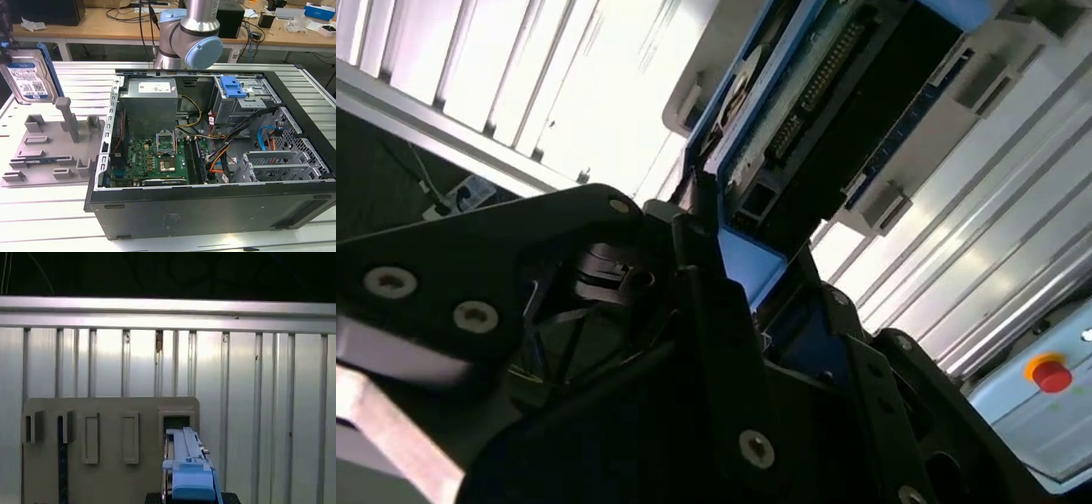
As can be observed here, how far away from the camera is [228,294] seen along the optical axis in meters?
1.231

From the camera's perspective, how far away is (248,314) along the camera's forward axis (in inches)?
15.21

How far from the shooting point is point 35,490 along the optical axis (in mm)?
374

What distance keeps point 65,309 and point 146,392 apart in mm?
140

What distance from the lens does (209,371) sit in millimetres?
386

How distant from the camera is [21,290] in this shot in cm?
123.4

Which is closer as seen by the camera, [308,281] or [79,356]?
[79,356]

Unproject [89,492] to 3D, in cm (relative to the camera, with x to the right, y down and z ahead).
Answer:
(-9.3, 13.6, 37.3)

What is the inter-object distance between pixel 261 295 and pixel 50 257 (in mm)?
824

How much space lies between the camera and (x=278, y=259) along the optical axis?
1230 millimetres

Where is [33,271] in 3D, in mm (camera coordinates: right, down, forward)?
(-516, -414, 1233)

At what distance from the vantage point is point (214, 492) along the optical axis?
5.28 inches

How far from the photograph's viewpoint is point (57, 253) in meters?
1.232

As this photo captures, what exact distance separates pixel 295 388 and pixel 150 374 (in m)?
0.177

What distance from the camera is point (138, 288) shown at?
1230 mm

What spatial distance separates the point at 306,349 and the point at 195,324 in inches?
5.42

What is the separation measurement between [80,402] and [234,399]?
184 millimetres

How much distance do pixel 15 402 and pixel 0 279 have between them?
105.3 cm

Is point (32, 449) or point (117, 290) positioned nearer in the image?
point (32, 449)

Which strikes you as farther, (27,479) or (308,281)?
(308,281)

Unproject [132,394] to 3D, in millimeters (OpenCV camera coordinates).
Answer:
(-42, 20, 384)
